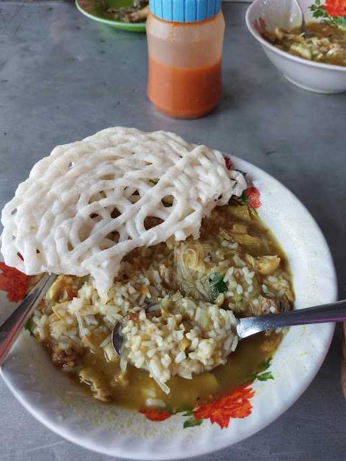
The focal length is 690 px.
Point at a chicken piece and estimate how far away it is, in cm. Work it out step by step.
Position in the image: (267, 306)
Opposite edges: (249, 306), (289, 306)
Size in pixels = 289 − 249 = 40 px
Real size ≈ 2.4 cm
Distance from the camera = focal length × real size / size in pixels = 690 × 2.4 / 40 = 41.4 cm
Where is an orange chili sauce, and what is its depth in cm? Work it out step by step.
Position in the image: (184, 89)
Opposite edges: (148, 86), (221, 92)
Size in pixels = √((221 − 148)² + (92 − 86)²) = 73 px
Real size ≈ 6.3 cm
Distance from the camera = focal length × real size / size in pixels = 690 × 6.3 / 73 = 59.5 cm
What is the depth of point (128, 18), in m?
0.74
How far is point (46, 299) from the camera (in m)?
0.42
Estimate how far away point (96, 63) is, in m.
0.73
